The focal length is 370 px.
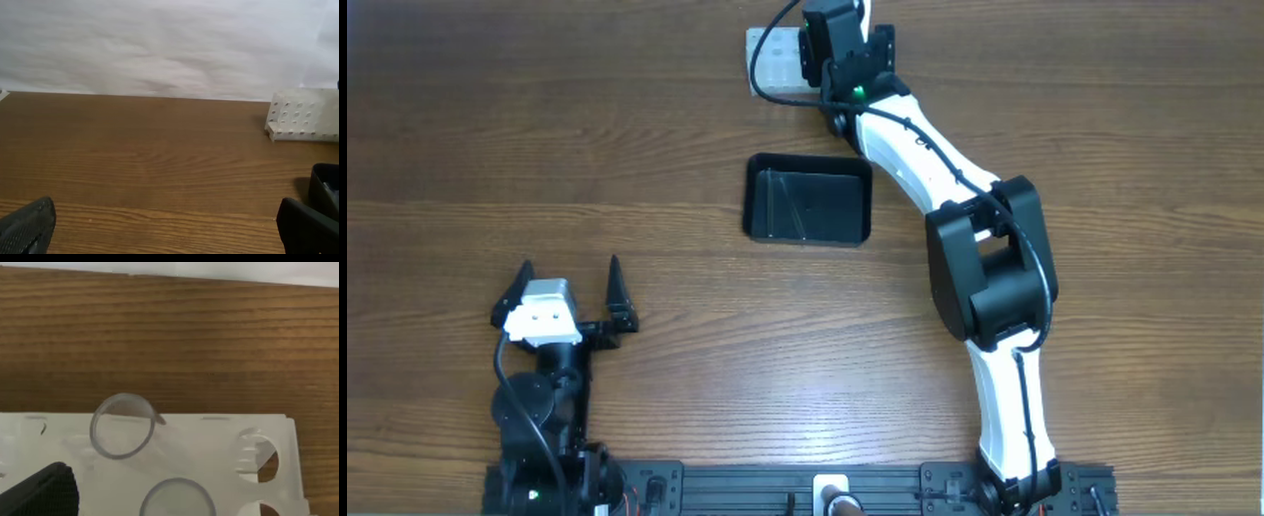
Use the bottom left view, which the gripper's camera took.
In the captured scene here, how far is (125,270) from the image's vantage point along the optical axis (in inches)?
11.08

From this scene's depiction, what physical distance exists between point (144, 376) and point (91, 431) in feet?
0.372

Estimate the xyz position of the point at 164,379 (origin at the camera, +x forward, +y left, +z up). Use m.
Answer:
(0.243, 0.002, 0.006)

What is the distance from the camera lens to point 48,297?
0.896ft

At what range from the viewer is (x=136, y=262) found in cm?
27.3

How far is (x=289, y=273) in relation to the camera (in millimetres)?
268

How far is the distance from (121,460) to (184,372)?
0.402 feet

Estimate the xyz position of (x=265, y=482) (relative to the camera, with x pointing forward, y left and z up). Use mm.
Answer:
(132, -35, -34)

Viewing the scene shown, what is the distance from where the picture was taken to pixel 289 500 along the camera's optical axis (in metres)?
0.124

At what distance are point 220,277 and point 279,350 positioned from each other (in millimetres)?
76

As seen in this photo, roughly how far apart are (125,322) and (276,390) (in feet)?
0.373

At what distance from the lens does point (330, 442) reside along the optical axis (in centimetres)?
22.2

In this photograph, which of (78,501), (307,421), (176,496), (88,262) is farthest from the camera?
(88,262)

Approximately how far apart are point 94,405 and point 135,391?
0.026 m

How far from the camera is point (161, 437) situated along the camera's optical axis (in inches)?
5.24

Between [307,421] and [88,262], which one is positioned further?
[88,262]

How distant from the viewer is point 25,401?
0.239 m

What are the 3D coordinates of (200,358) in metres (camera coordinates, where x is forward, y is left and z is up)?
(0.250, -0.021, 0.021)

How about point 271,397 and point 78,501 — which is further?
point 271,397

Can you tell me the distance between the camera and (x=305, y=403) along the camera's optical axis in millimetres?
234

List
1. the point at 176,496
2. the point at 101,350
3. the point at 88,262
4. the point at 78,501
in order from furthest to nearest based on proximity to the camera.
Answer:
the point at 88,262
the point at 101,350
the point at 176,496
the point at 78,501

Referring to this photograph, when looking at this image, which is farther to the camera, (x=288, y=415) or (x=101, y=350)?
(x=101, y=350)

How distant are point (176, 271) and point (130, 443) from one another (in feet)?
0.598
